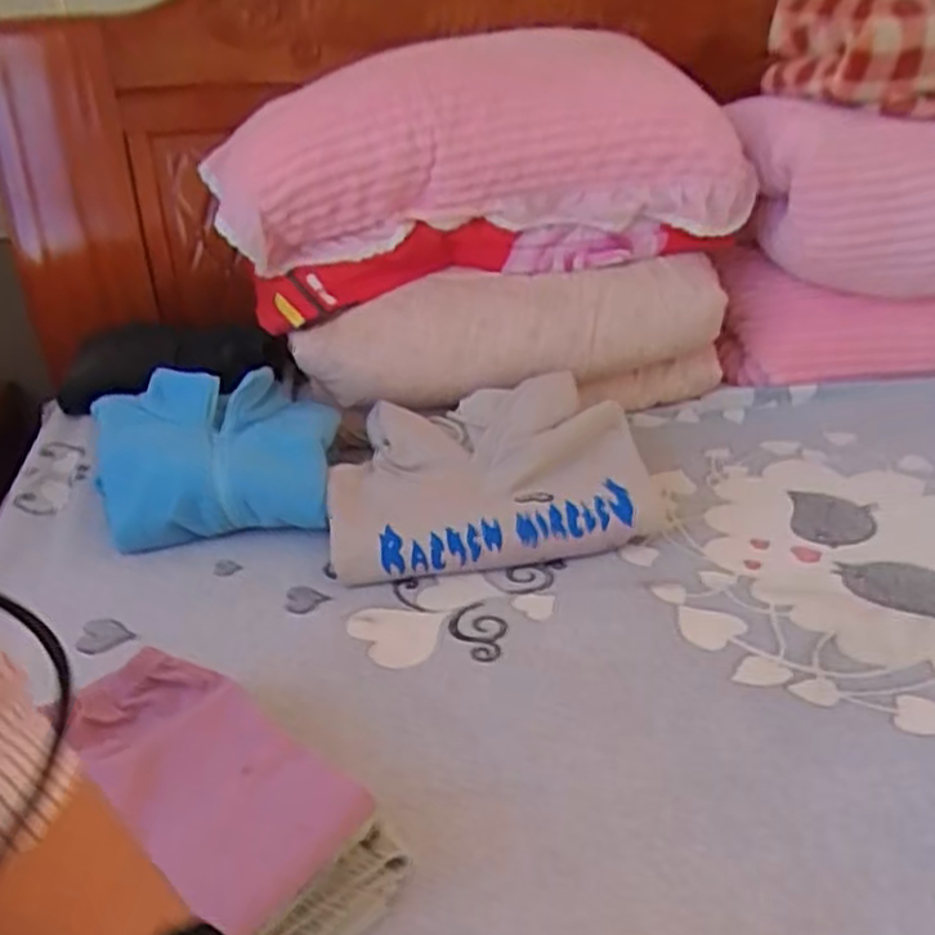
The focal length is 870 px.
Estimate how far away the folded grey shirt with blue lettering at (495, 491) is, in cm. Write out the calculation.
Opposite edges: (326, 506), (639, 452)
Physical size ~ 36.5 cm
Size in the image = sqrt((639 - 326)**2 + (506 - 452)**2) = 318 px
Depth = focal length * physical size / size in the image = 870 * 36.5 / 318 = 99.9 cm
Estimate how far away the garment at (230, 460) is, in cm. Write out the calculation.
Opposite edges: (94, 460), (328, 460)
Physical size ~ 28.1 cm
Size in the image = 328 - 94 = 234 px
Depth = focal length * physical size / size in the image = 870 * 28.1 / 234 = 104.5 cm
